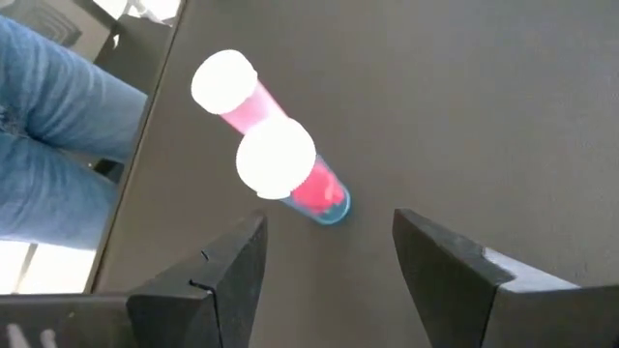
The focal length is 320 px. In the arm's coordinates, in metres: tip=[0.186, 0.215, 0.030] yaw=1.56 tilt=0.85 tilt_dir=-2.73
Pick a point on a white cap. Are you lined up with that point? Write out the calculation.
White cap: at (224, 82)
Where the gripper would land, going straight down: (366, 243)
Error right in the image ≈ -0.035 m
Error up in the image ≈ 0.054 m
Image right, in the arm's axes = (cos(yaw), sin(yaw)) = (cos(1.56), sin(1.56)) = (0.011, 1.000)
Image up, in the arm's axes = (-sin(yaw), cos(yaw)) = (-1.000, 0.011)
Move = error right × image right + error up × image up = -0.035 × (0.011, 1.000) + 0.054 × (-1.000, 0.011) = (-0.054, -0.034) m
New position = tip + move = (0.186, 0.215) + (-0.054, -0.034) = (0.132, 0.181) m
Length of the move = √((-0.054)² + (-0.034)²) = 0.064 m
Lined up (within 0.02 m)? 0.064 ≥ 0.02, so no
